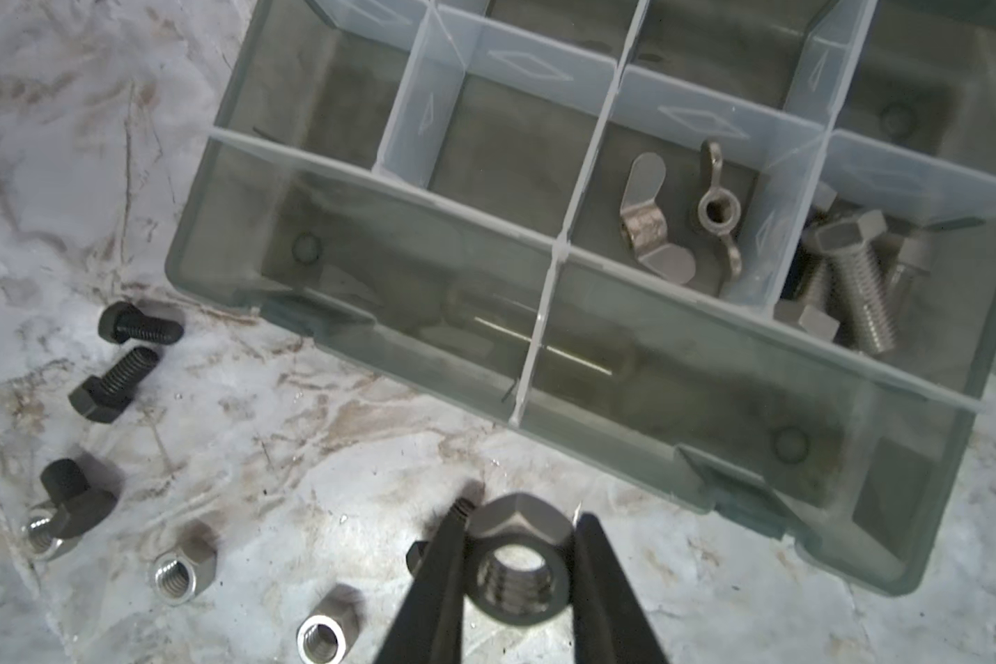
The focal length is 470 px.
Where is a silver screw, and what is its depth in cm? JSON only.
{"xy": [838, 239], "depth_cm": 17.3}
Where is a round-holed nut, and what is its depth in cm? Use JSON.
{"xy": [183, 567], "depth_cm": 22.9}
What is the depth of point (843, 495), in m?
0.198
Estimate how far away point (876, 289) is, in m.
0.176
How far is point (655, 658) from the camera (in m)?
0.061
